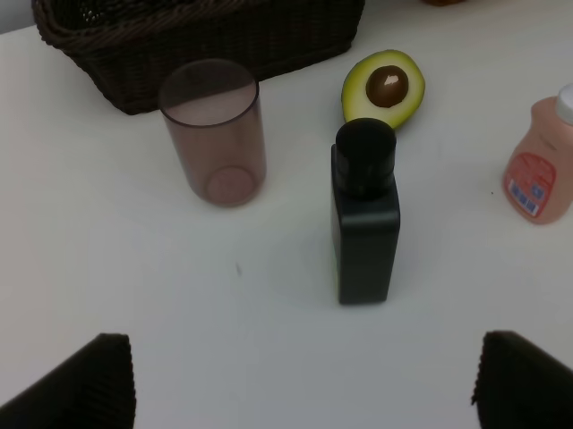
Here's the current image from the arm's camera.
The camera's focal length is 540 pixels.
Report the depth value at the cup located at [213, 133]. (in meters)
roughly 0.347 m

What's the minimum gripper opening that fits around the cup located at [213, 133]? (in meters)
roughly 0.064 m

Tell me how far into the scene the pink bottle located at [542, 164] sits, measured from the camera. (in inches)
roughly 14.8 in

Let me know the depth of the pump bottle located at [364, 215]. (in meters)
roughly 0.294 m

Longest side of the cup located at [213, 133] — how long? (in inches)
roughly 4.4 in

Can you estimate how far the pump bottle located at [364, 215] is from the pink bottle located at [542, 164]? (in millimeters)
roughly 160 mm

